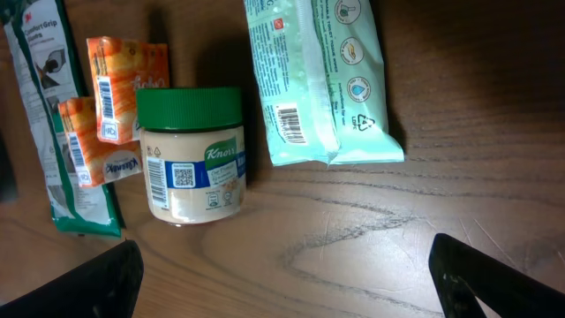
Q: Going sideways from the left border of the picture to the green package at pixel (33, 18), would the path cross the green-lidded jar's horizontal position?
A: no
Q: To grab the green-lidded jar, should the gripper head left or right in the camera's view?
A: left
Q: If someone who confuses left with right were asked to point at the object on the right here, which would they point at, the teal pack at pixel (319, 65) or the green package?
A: the green package
